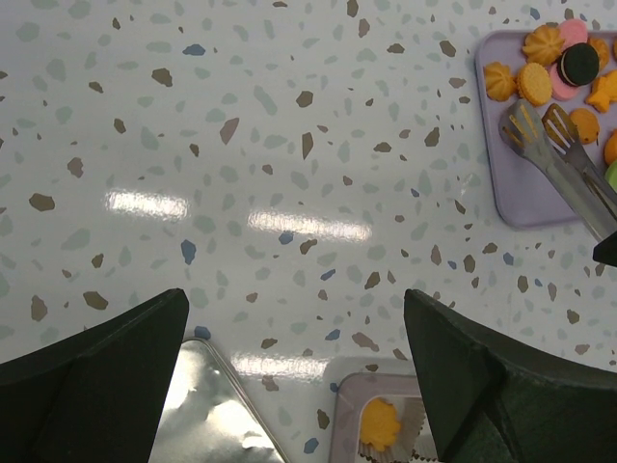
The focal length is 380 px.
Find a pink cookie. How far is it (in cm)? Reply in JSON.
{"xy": [573, 29], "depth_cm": 41.8}
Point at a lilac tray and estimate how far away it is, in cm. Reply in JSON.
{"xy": [527, 202], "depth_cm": 41.6}
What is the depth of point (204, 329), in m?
0.332
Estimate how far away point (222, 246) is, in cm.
33.9
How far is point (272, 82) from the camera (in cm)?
35.8
